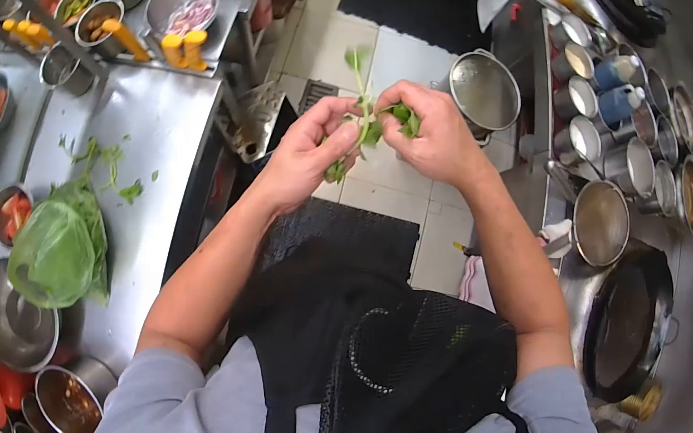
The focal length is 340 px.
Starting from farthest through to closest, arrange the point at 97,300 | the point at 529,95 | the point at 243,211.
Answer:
the point at 529,95, the point at 97,300, the point at 243,211

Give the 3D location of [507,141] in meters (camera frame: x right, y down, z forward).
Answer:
(0.892, -0.395, 1.707)

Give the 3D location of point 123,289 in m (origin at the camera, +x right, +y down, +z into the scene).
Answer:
(-0.434, 0.152, 0.561)

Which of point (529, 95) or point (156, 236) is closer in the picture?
point (156, 236)

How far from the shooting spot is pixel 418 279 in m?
1.48

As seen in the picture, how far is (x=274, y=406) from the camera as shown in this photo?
0.674ft

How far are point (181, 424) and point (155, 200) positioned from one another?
50.9 cm

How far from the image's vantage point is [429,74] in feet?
5.40

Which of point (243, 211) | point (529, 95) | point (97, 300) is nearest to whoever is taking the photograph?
point (243, 211)

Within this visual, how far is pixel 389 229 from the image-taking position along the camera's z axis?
155.5 cm

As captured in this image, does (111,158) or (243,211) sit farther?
(111,158)

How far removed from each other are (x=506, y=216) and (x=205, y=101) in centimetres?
57.0

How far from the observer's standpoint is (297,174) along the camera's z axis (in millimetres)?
342

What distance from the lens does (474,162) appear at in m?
0.33

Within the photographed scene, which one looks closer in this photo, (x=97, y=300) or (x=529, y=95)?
(x=97, y=300)

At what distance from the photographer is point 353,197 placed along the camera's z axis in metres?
1.54

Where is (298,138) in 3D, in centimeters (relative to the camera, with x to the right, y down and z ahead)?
(-4.8, -7.9, 34.0)

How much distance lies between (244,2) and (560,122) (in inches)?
35.06

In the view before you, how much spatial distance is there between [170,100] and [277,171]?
0.43 meters

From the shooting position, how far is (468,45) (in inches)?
66.06

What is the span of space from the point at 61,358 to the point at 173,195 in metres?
0.46

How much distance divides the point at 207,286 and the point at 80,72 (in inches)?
22.28

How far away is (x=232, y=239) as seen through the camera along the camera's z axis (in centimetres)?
34.4
